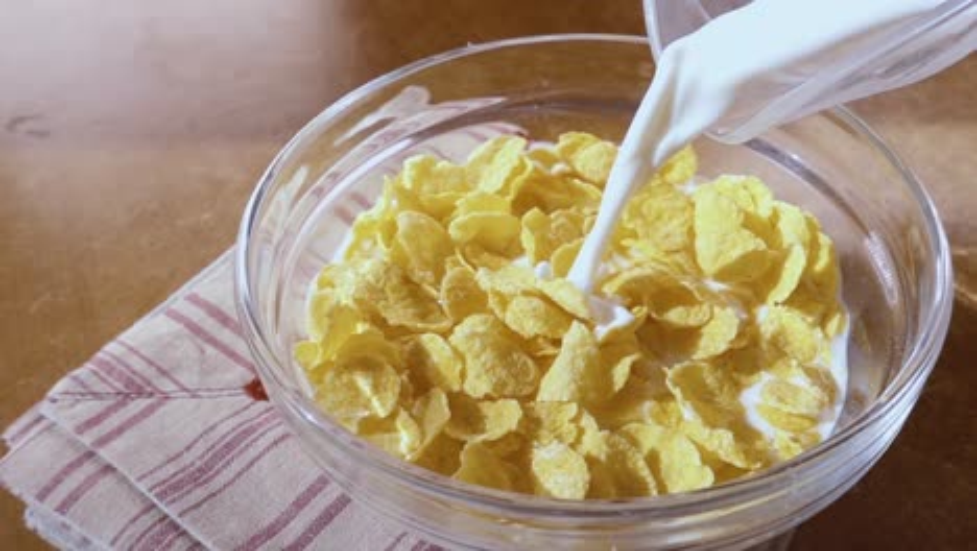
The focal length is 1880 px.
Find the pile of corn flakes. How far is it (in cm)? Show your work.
Pixel: (531, 343)
Endpoints: (310, 314), (836, 334)
Apparent size = sqrt((836 - 310)^2 + (334 - 314)^2) = 526 px
Physical size: about 13.6 cm
Depth = focal length * physical size / apparent size = 1880 * 13.6 / 526 = 48.6 cm
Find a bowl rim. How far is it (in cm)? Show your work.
Pixel: (541, 504)
Endpoints: (241, 303), (936, 353)
Apparent size = sqrt((936 - 241)^2 + (353 - 303)^2) = 697 px
Physical size: about 16.3 cm
Depth = focal length * physical size / apparent size = 1880 * 16.3 / 697 = 44.0 cm
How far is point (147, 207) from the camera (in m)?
0.57
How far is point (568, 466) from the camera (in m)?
0.45
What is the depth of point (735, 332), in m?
0.48
